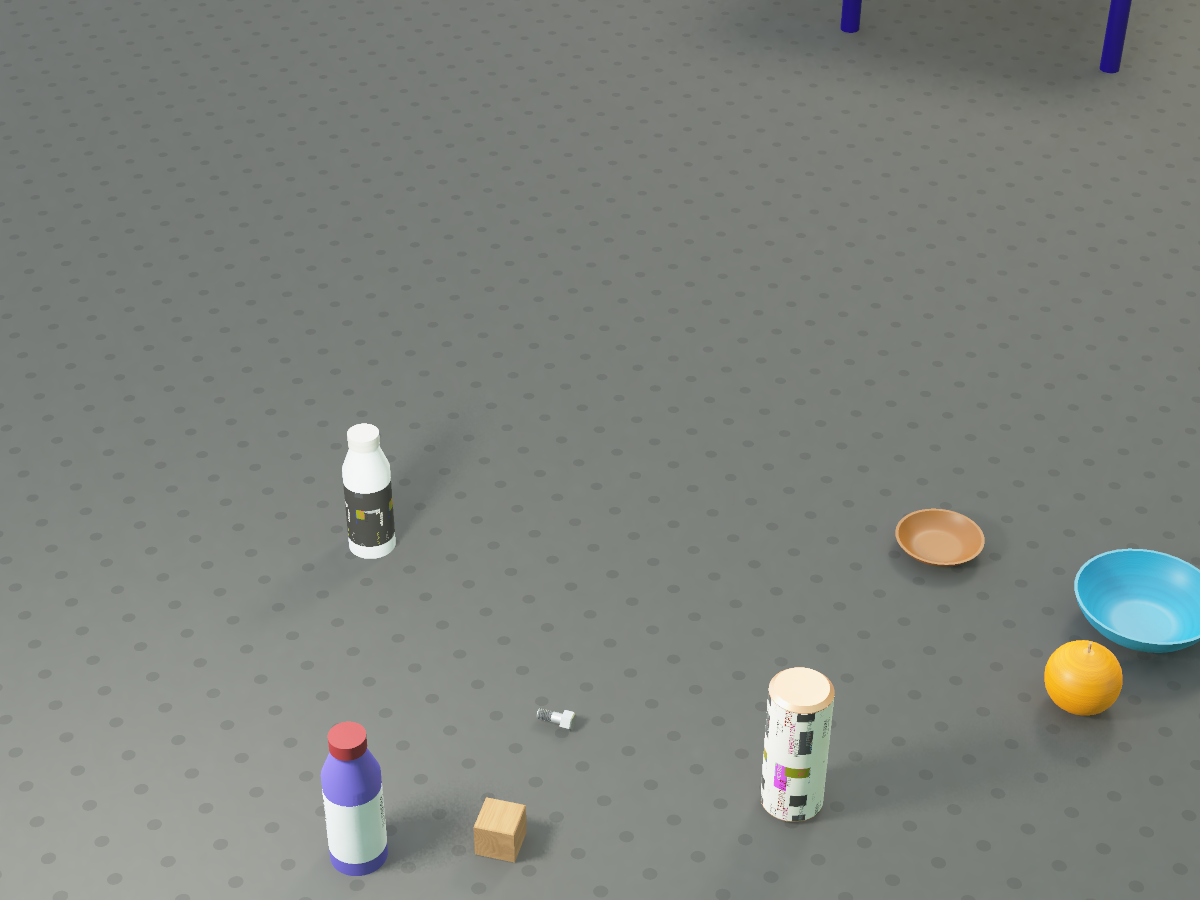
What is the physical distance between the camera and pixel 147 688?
1.76 metres

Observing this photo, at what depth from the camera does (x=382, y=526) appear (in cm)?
188.8

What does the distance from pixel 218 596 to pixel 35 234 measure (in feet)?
2.46

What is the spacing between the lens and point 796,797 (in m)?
1.61

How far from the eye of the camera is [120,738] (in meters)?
1.71

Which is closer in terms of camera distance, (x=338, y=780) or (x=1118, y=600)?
(x=338, y=780)

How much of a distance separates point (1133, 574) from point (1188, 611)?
6.2cm

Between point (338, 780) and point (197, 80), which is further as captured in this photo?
point (197, 80)

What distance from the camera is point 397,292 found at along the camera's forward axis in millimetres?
2296

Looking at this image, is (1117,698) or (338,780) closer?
(338,780)

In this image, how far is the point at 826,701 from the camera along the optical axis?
1561mm

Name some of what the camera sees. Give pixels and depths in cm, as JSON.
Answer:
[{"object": "cube", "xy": [500, 829], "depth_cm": 158.1}]

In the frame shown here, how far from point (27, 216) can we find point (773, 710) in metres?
1.31

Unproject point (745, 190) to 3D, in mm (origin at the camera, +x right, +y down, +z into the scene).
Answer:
(186, -332, 2495)

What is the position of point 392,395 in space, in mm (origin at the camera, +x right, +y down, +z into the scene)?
(-226, -59, 2128)

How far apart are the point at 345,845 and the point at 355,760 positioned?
3.41 inches

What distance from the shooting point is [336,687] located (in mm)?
1761

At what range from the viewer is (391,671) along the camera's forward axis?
5.835ft
